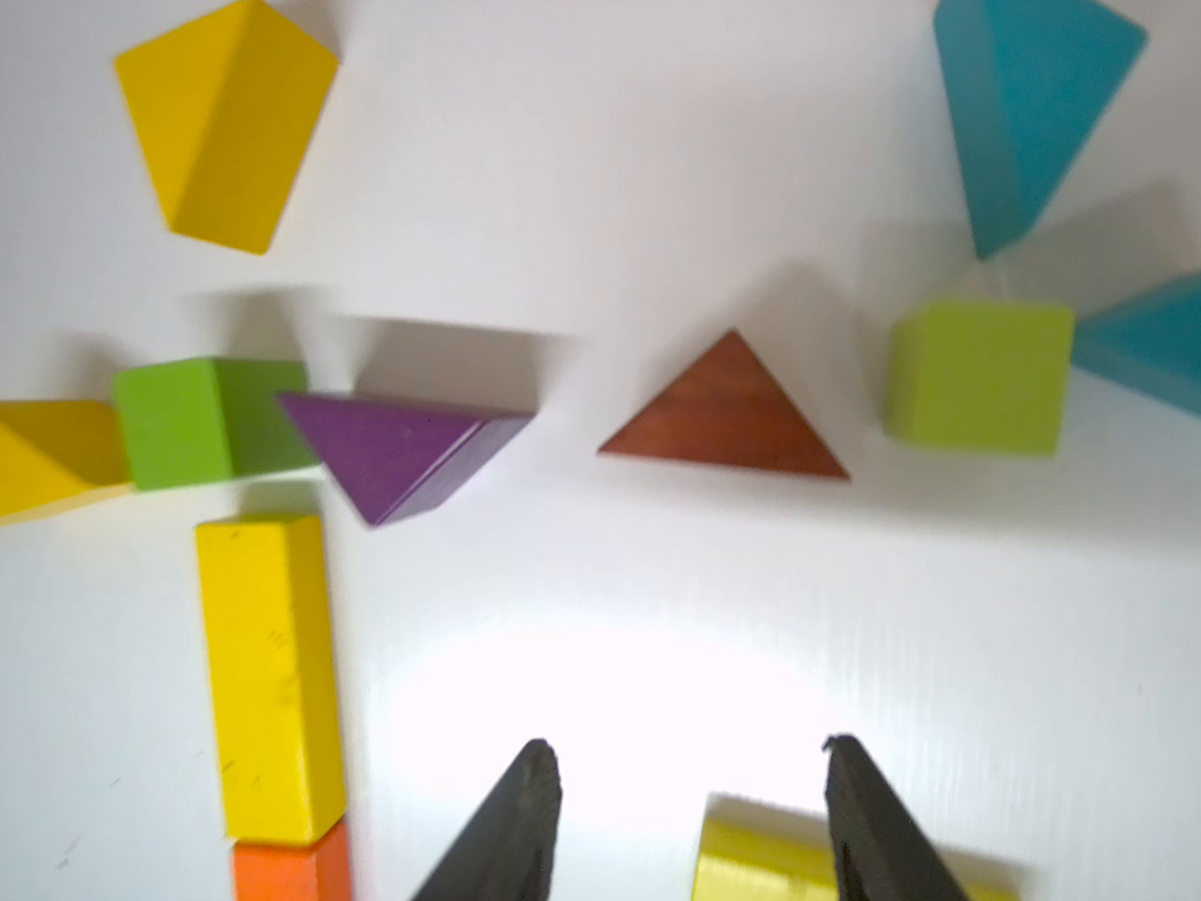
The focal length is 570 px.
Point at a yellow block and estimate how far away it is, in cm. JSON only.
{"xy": [262, 574], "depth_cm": 16.6}
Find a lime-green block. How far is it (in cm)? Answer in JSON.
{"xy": [979, 356], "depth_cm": 12.7}
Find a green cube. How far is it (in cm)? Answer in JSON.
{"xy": [206, 426], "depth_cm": 14.9}
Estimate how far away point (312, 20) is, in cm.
16.7
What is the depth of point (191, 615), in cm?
18.6
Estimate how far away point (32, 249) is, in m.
0.181
